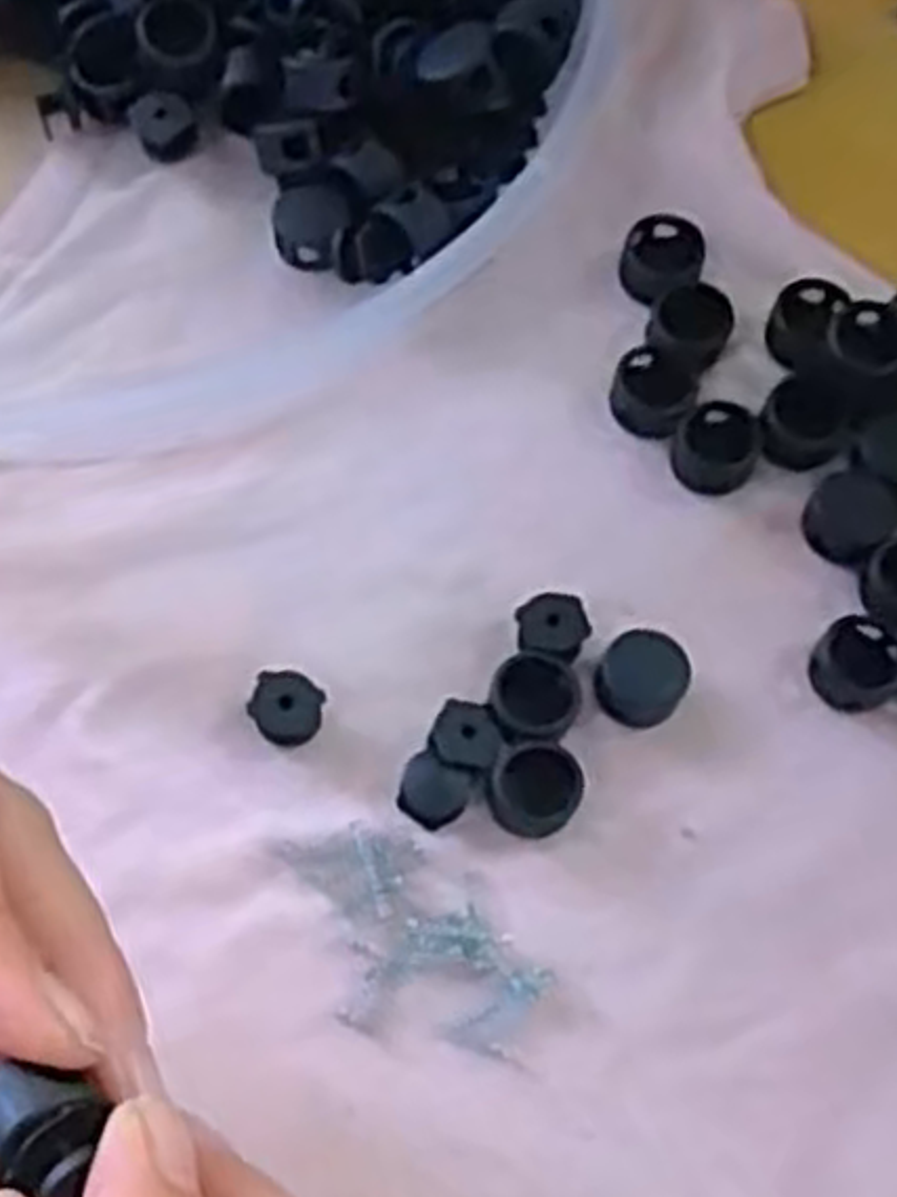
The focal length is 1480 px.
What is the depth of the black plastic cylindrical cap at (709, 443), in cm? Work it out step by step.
Opposite edges: (715, 400), (715, 498)
Actual size ≈ 2.0 cm
Size in the image = 498 - 400 = 98 px
Depth = focal length * actual size / size in the image = 1480 * 2.0 / 98 = 30.2 cm
